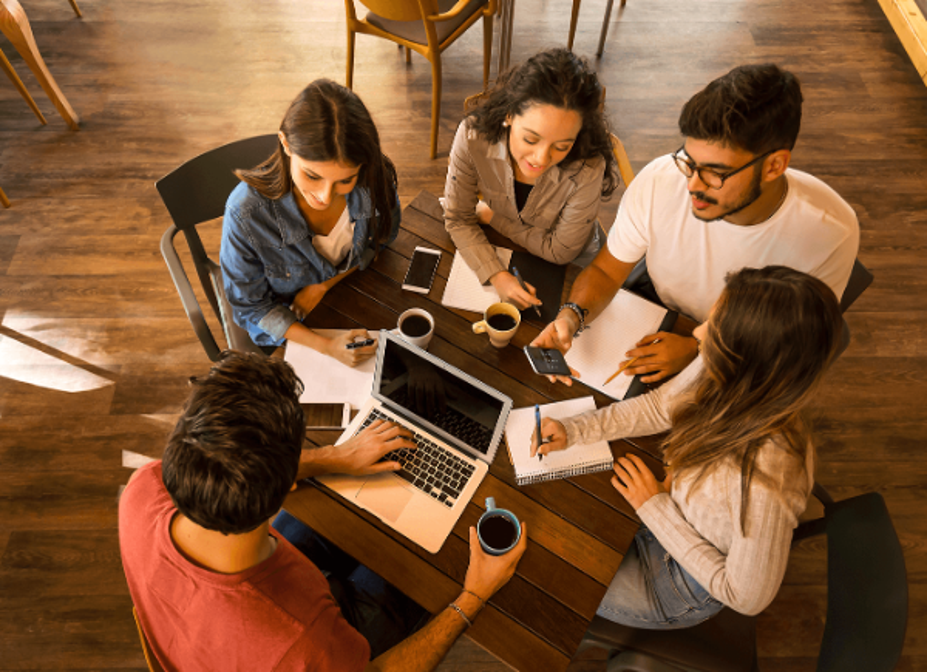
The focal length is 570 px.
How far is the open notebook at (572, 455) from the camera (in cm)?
141.4
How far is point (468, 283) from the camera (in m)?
1.66
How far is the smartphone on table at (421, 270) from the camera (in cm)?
168.8
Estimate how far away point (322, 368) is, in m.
1.51
